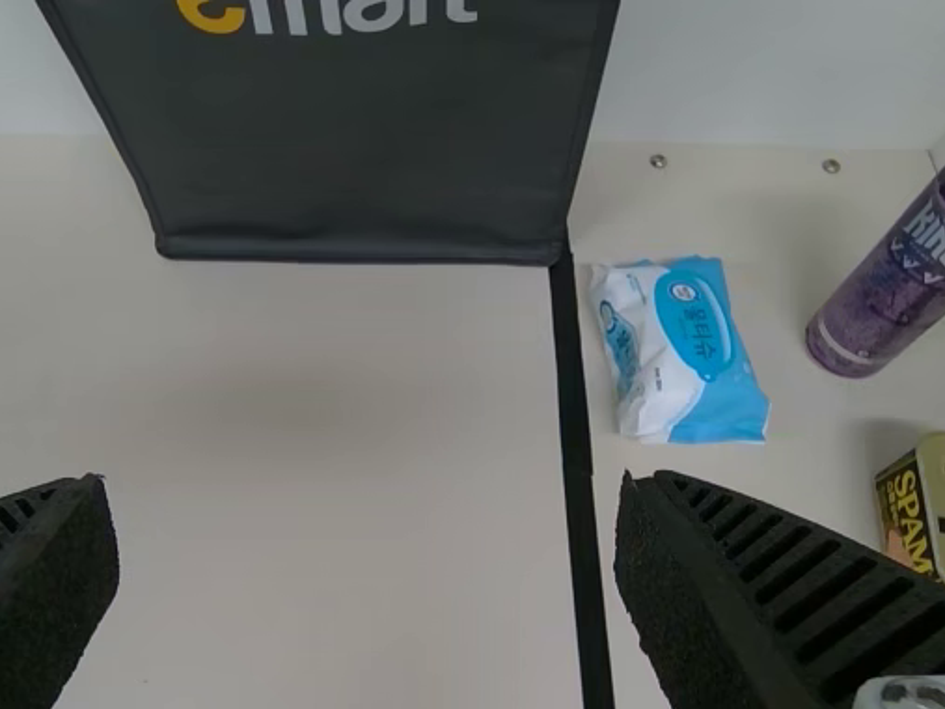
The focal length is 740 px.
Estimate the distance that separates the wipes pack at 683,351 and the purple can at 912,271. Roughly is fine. 0.13 meters
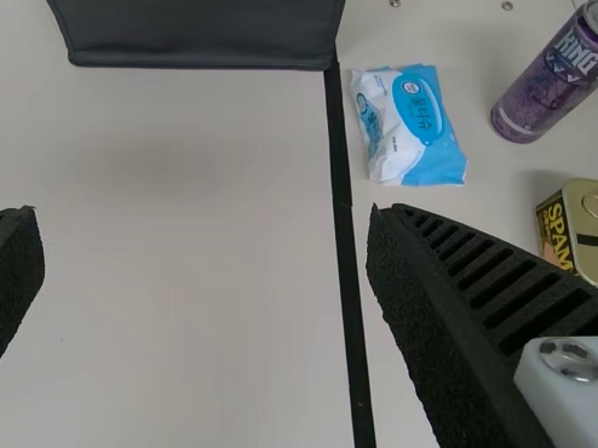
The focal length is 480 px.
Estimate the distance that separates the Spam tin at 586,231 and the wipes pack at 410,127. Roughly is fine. 0.18 meters
